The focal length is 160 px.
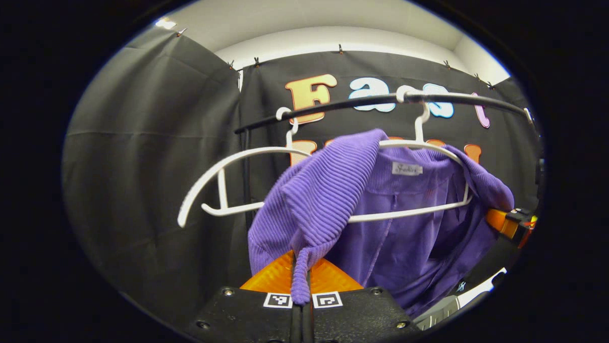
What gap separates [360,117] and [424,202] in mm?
639

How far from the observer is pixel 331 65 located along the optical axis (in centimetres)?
75.1

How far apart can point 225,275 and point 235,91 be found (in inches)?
49.32

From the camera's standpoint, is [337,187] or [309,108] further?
[309,108]

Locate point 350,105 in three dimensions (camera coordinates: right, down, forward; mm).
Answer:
(76, -122, 237)

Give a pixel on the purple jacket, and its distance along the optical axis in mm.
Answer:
(408,234), 199 mm

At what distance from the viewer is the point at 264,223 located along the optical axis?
14.0 cm

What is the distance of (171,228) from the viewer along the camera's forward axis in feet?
1.309

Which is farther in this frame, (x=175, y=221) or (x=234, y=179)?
(x=234, y=179)

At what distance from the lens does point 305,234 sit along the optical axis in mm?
105

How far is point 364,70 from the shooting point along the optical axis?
695 mm

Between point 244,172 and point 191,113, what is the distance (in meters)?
0.480

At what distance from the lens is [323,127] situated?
77.2 cm

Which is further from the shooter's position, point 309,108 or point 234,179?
point 234,179

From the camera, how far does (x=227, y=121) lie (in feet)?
2.645

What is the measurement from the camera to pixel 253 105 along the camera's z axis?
90.0cm

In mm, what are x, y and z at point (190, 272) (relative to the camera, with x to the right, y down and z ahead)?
(-465, 463, 407)

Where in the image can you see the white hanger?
[423, 211]
